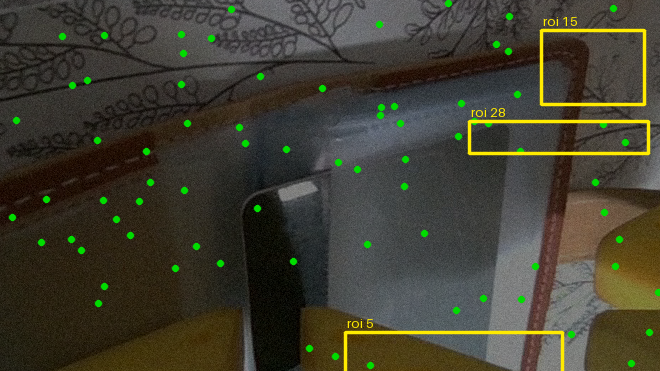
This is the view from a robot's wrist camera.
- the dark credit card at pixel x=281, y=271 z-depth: 10 cm
